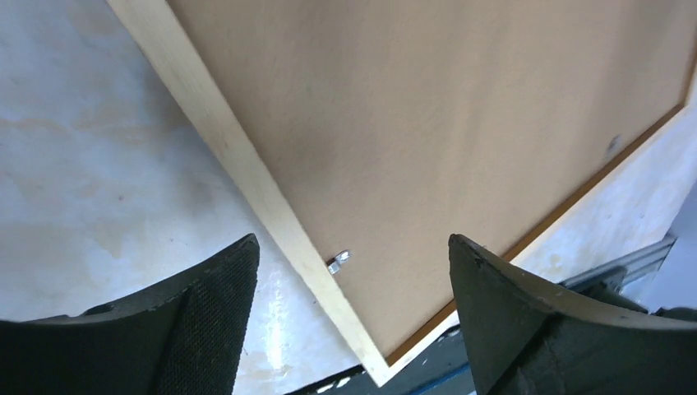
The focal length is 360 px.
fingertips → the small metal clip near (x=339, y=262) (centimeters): 7.8
